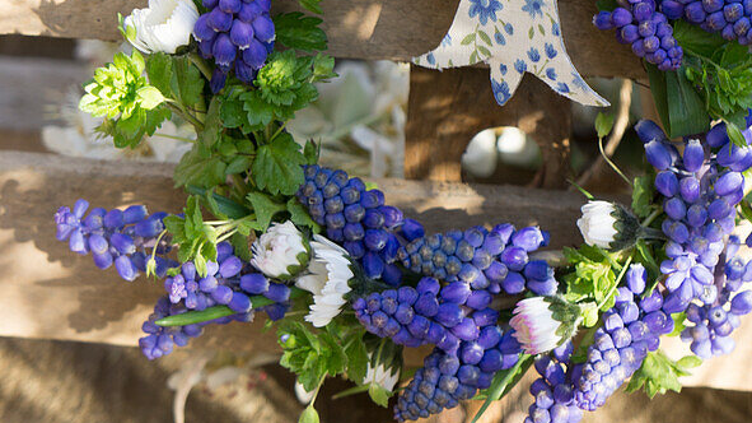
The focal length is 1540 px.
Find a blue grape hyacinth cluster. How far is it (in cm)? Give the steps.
Location: (419, 247)
Edge pixels: (298, 198), (556, 284)
Apparent span = sqrt((556 - 298)^2 + (284 - 198)^2) = 272 px
Actual span: about 7.8 cm
Distance from the camera = focal length * actual span / apparent span = 1540 * 7.8 / 272 = 44.2 cm
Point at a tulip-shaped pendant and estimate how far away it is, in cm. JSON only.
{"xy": [512, 9], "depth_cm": 42.9}
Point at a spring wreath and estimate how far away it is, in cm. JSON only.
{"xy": [504, 23], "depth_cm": 43.1}
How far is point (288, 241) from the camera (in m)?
0.435
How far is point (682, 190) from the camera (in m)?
0.429
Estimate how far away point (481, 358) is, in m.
0.437
